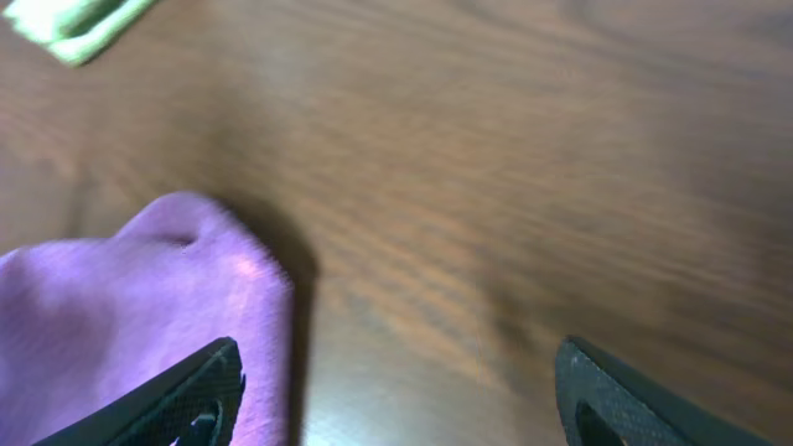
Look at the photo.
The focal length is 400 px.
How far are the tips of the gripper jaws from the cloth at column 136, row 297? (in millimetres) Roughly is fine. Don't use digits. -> two hundred six millimetres
